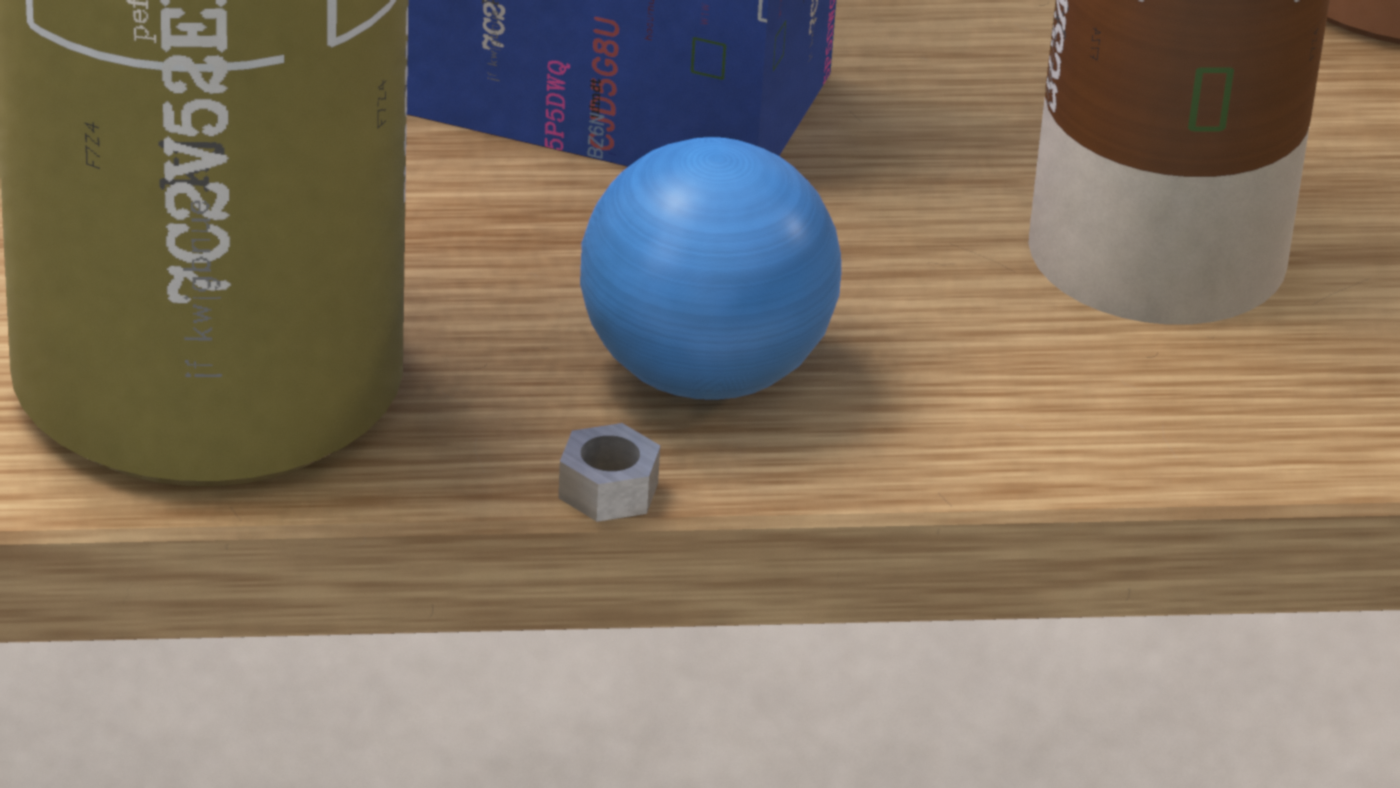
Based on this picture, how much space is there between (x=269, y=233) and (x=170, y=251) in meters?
0.020

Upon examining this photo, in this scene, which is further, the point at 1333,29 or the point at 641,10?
the point at 1333,29

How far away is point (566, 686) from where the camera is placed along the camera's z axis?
225.7 centimetres

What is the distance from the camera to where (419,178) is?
1032 millimetres

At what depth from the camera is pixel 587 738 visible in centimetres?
222.5

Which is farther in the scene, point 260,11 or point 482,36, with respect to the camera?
point 482,36

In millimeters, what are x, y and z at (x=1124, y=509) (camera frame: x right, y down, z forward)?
(91, 25, 944)

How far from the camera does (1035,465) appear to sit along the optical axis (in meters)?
0.955

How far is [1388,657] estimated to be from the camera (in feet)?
7.578

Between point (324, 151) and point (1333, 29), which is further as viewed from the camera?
point (1333, 29)

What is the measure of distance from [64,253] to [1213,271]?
0.261m

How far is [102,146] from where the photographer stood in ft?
2.887

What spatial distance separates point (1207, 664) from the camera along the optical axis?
7.538 feet

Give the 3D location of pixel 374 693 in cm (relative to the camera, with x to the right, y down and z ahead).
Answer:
(-16.5, 15.2, 224.5)

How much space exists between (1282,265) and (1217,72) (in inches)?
2.67

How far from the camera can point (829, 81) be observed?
1076 mm

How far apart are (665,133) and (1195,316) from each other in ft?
0.431

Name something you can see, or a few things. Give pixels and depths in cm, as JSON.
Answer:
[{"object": "nut", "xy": [609, 472], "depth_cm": 92.8}]
